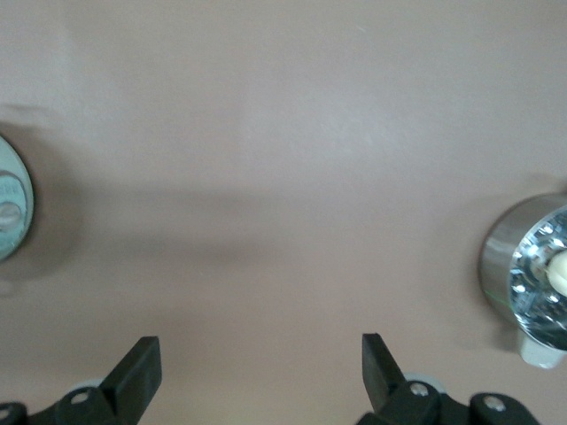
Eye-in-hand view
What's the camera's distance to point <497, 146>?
Roughly 0.541 meters.
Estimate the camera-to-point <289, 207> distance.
Roughly 0.561 meters.
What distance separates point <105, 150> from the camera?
Roughly 0.549 meters.
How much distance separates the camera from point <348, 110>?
Roughly 0.534 meters.
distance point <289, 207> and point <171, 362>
Roughly 0.353 meters.
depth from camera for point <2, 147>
Roughly 0.505 meters.
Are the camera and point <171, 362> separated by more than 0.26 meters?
Yes.
